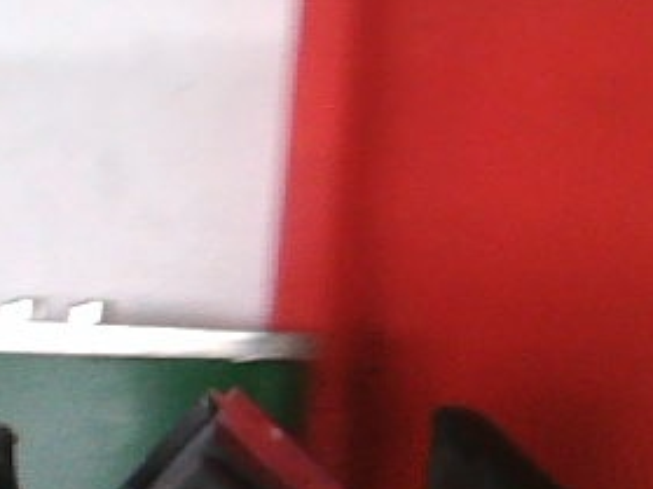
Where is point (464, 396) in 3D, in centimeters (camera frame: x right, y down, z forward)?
(3.2, 3.6, 27.7)

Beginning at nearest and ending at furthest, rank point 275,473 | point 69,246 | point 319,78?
point 275,473, point 319,78, point 69,246

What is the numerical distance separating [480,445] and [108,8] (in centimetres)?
20.9

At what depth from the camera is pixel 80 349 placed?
0.209m

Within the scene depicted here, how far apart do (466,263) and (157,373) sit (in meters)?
0.099

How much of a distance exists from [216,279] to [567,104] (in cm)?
9.7

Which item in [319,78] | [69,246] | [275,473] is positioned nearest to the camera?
[275,473]

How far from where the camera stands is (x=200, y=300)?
0.278m

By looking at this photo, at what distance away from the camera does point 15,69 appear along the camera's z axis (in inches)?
11.13

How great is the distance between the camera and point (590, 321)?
28.2 centimetres

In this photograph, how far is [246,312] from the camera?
278 mm

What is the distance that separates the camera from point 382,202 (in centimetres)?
28.3

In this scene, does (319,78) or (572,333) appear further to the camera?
(572,333)

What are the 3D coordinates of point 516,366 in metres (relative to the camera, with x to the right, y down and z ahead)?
(0.044, 0.028, 0.279)

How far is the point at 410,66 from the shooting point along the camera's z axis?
28.9 centimetres

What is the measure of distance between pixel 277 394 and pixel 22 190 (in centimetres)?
10.3

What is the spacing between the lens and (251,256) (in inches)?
11.02

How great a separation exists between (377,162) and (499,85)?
0.036 m

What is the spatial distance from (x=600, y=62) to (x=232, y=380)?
137 millimetres

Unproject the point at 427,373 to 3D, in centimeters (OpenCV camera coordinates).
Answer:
(2.3, 3.0, 27.7)

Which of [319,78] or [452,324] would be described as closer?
[319,78]

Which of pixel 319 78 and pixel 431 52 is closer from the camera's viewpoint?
pixel 319 78

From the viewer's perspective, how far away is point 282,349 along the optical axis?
0.210 metres
